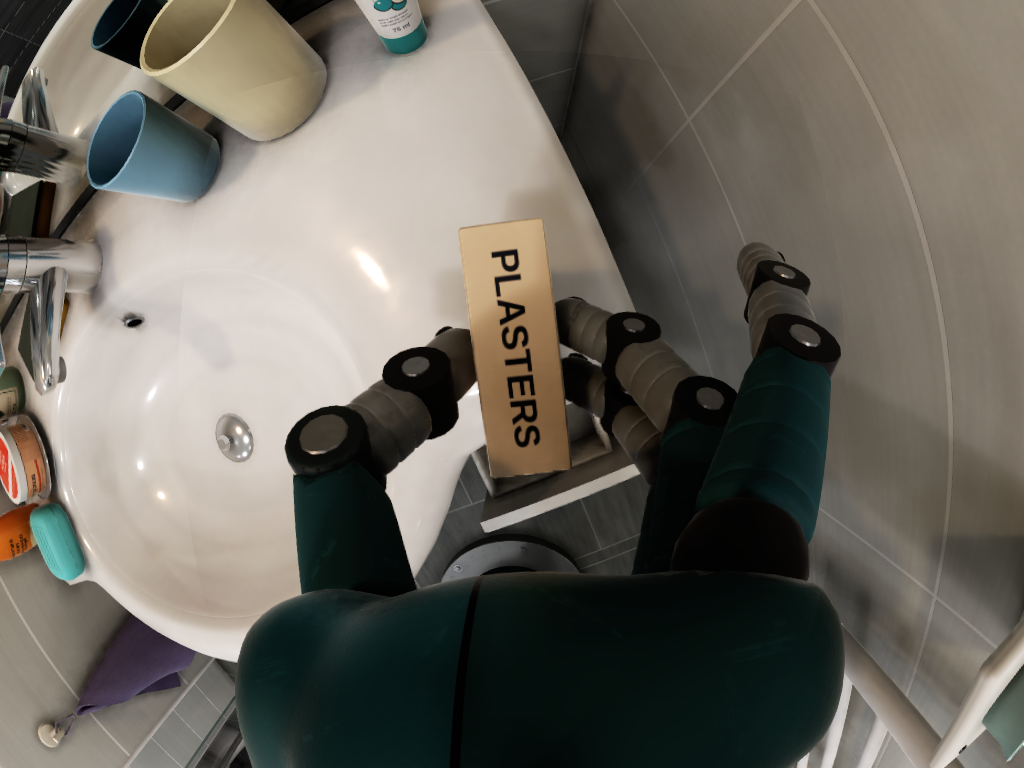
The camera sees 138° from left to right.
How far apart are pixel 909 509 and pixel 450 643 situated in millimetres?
349

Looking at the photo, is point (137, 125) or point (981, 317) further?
point (137, 125)

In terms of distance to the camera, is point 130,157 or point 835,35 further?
point 130,157

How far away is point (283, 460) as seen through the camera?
41.3 cm

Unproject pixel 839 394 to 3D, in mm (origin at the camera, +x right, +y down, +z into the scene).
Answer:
(262, 8, 270)

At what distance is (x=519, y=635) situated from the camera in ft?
0.101

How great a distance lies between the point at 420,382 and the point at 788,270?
10.6 cm

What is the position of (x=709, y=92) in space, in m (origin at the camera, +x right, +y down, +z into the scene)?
(0.160, -0.236, 0.261)

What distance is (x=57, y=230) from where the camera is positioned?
233mm

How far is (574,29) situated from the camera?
0.385 metres

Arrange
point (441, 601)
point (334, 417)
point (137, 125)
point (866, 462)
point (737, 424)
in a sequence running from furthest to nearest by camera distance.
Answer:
1. point (866, 462)
2. point (137, 125)
3. point (334, 417)
4. point (737, 424)
5. point (441, 601)

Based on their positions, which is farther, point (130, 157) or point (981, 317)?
point (130, 157)

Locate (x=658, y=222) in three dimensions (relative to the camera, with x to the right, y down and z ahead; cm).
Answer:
(19.4, -21.4, 51.1)

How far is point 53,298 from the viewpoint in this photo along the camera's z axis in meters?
0.194

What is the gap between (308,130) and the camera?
234mm

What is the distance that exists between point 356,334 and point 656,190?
40.5 centimetres

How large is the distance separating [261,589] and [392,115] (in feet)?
1.469

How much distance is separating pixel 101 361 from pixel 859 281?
68.5 centimetres

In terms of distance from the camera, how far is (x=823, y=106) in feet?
0.532

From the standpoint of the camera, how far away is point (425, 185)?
24.0 cm

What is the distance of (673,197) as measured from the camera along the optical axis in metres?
0.432

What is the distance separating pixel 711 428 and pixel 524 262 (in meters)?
0.067

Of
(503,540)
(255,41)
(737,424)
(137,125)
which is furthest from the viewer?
(503,540)
